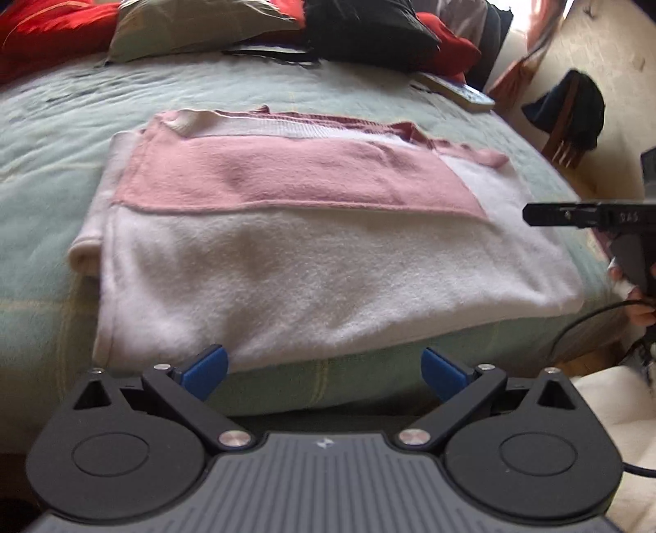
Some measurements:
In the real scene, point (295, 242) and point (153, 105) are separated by 30.1 cm, point to point.
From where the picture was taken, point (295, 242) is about 18.4 cm away.
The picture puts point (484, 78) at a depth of 162.3 cm.
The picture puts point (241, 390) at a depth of 15.1 cm.
